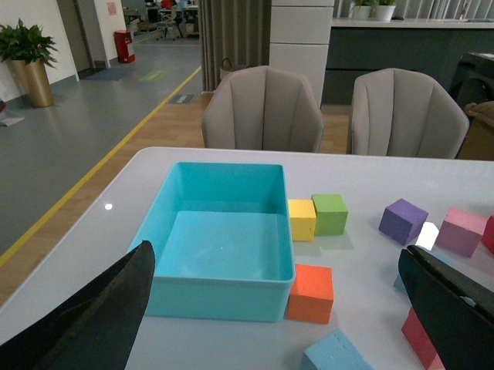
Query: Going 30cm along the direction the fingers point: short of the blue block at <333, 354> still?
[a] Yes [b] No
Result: b
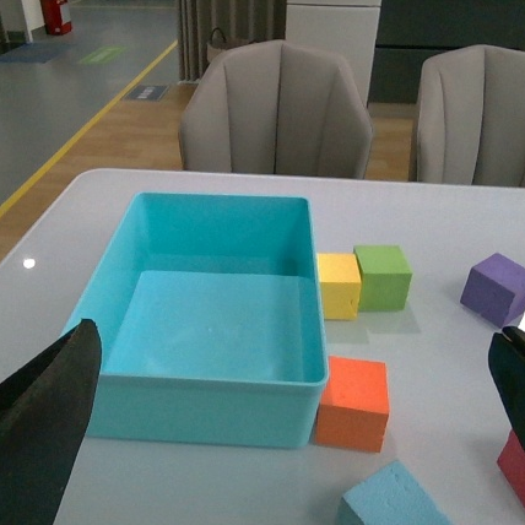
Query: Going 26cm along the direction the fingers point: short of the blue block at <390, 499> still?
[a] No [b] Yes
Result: a
